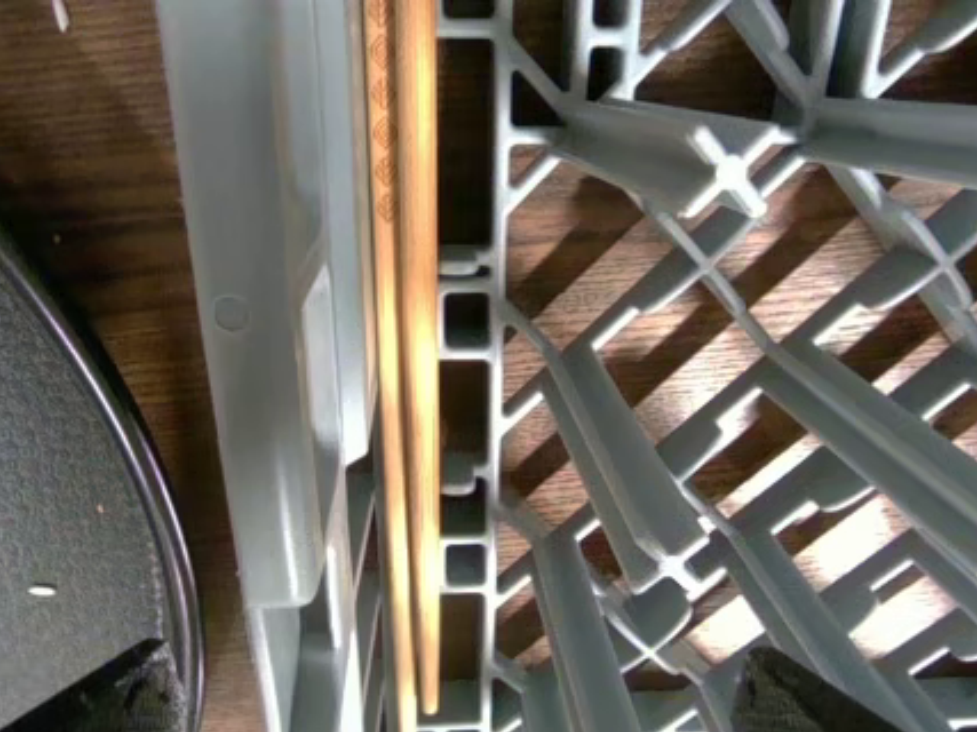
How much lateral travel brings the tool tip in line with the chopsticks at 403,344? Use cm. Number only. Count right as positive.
-1.0
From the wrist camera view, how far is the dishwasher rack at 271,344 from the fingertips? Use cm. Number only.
4.8
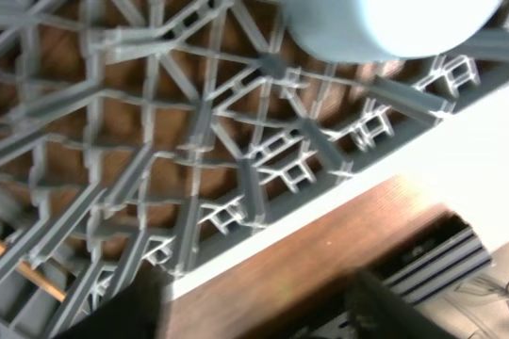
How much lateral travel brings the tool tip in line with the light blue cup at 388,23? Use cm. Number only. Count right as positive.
4.9
